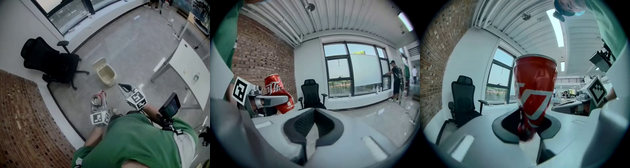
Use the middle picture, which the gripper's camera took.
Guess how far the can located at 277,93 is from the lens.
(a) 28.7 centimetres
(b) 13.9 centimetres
b
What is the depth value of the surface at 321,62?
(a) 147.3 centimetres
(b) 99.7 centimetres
a
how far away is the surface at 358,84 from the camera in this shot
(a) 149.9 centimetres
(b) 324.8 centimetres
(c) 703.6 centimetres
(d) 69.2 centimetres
a
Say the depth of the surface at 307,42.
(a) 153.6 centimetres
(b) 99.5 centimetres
a
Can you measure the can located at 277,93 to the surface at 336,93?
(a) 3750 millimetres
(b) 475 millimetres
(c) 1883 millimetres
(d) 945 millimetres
c
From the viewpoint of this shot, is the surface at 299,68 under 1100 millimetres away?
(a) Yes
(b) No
b
